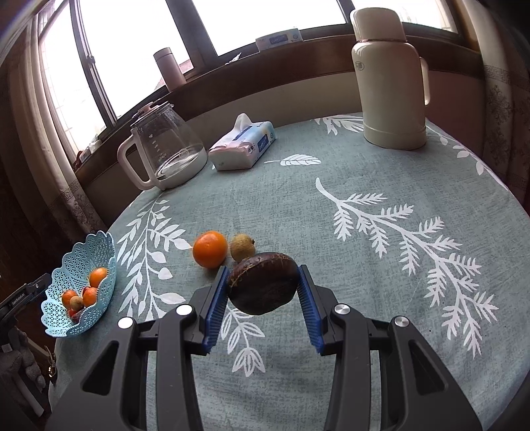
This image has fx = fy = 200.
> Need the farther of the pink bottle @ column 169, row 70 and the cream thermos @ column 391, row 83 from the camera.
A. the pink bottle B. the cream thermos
A
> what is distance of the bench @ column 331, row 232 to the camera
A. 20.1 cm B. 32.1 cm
A
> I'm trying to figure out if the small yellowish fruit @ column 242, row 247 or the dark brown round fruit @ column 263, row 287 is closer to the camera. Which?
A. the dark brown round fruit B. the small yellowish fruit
A
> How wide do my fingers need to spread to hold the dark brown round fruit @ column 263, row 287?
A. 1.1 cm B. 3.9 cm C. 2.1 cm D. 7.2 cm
B
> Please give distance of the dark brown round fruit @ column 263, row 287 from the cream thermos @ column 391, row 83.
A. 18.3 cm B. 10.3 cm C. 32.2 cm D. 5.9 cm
C
